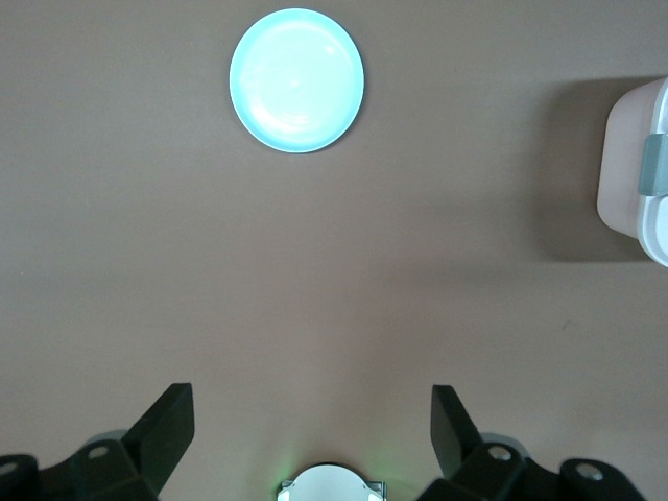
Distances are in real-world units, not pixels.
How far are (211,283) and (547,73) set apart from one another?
0.576m

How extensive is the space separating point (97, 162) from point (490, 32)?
23.32 inches

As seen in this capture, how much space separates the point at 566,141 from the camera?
22.30 inches

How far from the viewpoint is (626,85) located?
0.545 m

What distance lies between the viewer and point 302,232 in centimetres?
61.6

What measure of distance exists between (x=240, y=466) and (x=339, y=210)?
49.5 centimetres

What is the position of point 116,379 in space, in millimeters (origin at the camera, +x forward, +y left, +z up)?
(692, 381, -215)

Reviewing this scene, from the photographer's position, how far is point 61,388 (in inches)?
27.64

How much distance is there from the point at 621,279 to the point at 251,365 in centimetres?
59.8

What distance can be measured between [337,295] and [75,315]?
43.8cm

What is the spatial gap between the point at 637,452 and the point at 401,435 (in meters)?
0.397

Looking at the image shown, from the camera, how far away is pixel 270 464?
0.719m

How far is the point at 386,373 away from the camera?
665 mm

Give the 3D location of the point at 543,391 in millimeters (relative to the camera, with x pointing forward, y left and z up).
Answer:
(660, -338, -225)

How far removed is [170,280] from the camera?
2.114 ft

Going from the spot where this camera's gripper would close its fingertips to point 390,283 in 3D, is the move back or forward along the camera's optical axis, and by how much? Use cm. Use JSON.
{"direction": "forward", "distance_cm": 46.4}

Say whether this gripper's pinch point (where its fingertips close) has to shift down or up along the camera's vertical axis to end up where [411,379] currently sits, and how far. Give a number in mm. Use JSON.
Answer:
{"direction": "down", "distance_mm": 143}

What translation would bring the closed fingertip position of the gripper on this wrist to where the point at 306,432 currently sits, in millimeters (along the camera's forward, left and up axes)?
(535, 43, -246)

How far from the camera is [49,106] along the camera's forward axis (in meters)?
0.590

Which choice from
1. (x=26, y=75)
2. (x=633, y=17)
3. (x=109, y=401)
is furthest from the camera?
(x=109, y=401)

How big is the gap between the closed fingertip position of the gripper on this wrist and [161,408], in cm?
5.9

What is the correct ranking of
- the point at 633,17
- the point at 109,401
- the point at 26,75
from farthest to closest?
the point at 109,401 > the point at 26,75 > the point at 633,17

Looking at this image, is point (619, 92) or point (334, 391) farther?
point (334, 391)

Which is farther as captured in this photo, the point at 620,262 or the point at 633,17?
the point at 620,262

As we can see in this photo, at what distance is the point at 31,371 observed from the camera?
69.6 cm

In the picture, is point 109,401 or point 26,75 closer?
point 26,75

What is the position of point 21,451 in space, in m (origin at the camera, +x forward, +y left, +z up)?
(0.736, 0.578, -0.359)
